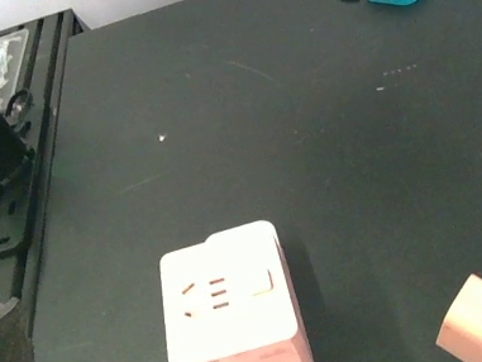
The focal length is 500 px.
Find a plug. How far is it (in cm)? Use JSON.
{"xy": [237, 341], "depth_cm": 21.5}
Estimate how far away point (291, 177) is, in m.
0.390
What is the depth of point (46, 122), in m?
0.511
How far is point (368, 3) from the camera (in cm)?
53.0
